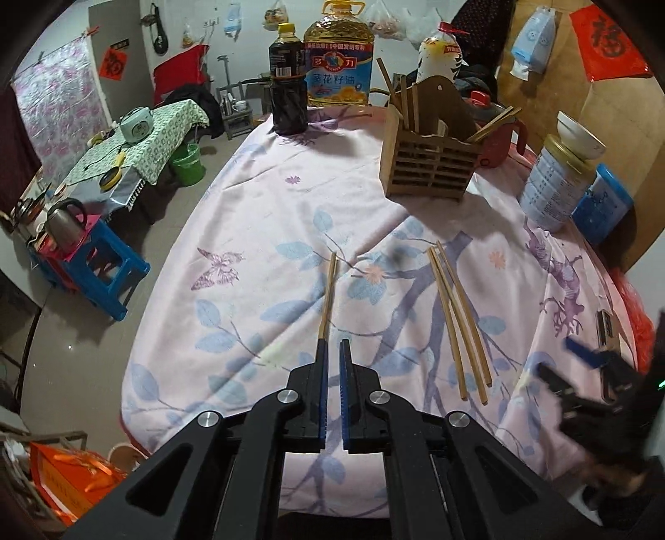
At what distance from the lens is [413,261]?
0.317m

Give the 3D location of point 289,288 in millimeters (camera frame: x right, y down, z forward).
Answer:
(-51, 7, 287)

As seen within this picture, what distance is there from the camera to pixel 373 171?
16.62 inches

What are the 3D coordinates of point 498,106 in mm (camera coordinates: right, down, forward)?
(356, -383, 369)

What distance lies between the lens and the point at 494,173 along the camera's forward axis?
450mm

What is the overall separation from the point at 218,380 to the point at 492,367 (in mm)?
298

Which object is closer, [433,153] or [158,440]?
[158,440]

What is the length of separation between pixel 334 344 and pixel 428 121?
0.337m

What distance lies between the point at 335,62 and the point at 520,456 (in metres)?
0.737

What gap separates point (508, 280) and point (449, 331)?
0.468 ft

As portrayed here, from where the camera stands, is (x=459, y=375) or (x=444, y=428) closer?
(x=444, y=428)

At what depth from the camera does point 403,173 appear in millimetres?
346

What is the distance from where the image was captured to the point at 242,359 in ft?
0.787

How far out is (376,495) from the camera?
17.0cm

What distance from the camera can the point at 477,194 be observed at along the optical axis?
407 mm

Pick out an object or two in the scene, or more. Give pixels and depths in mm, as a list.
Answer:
- holder [428,165]: 332 mm
- desk [258,232]: 331 mm
- single chopstick [328,294]: 285 mm
- dark sauce bottle [287,83]: 392 mm

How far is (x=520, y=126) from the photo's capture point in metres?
0.375

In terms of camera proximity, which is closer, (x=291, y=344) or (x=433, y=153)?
(x=291, y=344)
